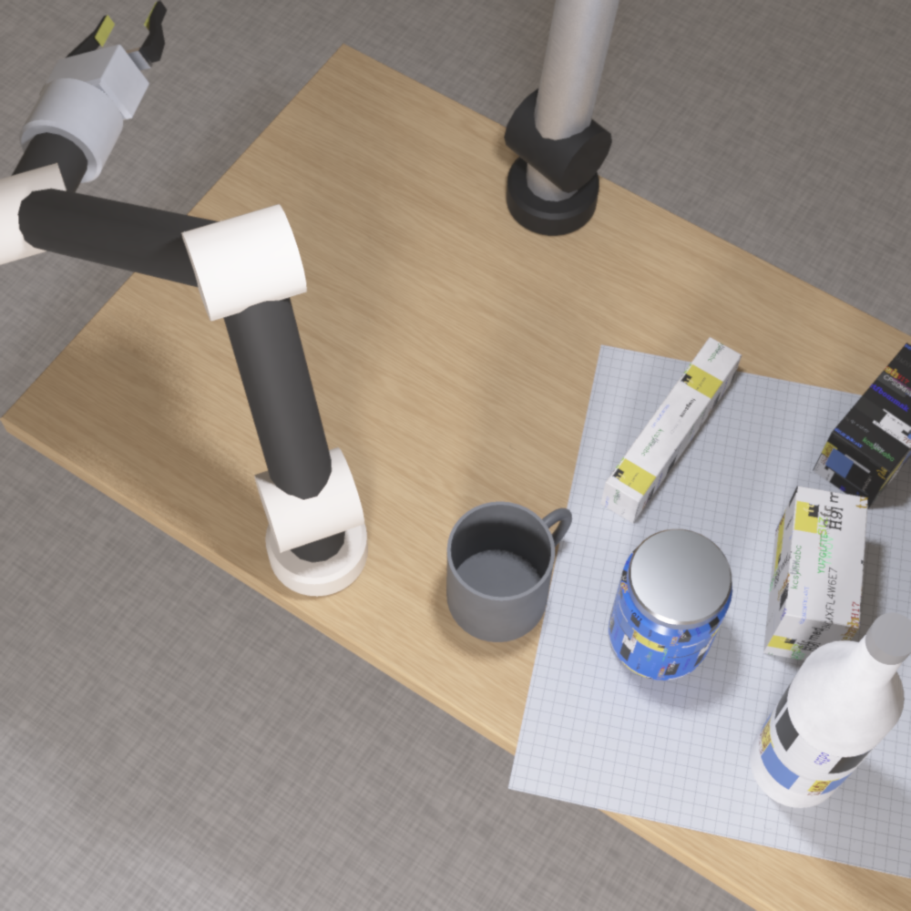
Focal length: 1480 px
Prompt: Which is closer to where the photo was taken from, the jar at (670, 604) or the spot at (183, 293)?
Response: The jar at (670, 604).

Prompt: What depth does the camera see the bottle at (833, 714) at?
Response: 1.03 m.

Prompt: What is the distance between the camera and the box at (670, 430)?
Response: 1.31 m.

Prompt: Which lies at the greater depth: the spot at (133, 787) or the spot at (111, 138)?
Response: The spot at (133, 787).

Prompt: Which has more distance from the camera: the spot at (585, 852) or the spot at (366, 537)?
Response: The spot at (585, 852).

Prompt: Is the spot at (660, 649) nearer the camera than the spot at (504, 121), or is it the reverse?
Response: The spot at (660, 649).

